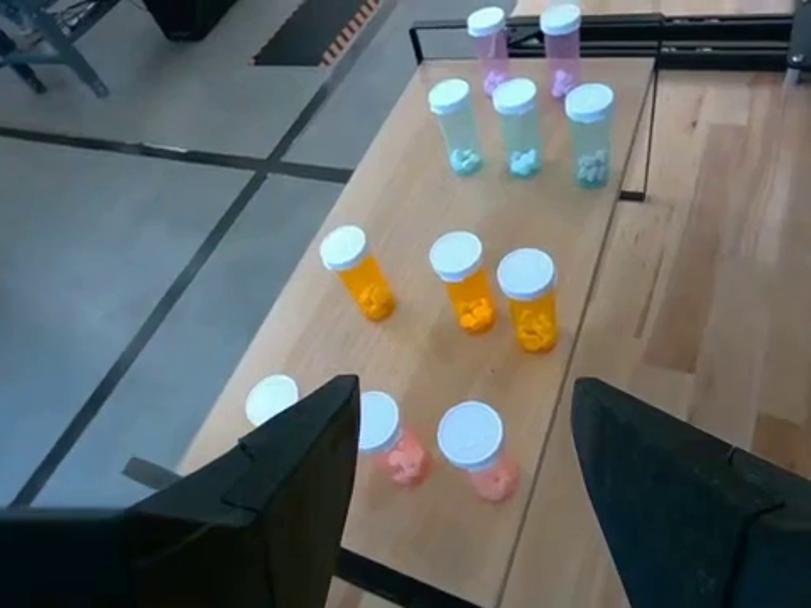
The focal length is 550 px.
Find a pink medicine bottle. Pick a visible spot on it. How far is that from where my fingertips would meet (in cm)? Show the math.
Where the fingertips would meet: pixel (476, 404), depth ~ 11.0 cm
Pink medicine bottle: pixel (468, 429), depth ~ 22.2 cm
Ahead = object depth - fingertip depth = 22.2 - 11.0 = 11.2 cm
Right of the fingertips ~ 0.7 cm
Down from the fingertips ~ 3.0 cm
Straight-line distance = sqrt(ahead**2 + right**2 + down**2) = sqrt(11.2**2 + 0.7**2 + 3.0**2) = 11.6 cm
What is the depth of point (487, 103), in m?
0.433
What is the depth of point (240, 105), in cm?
255.3
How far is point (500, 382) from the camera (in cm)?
29.4
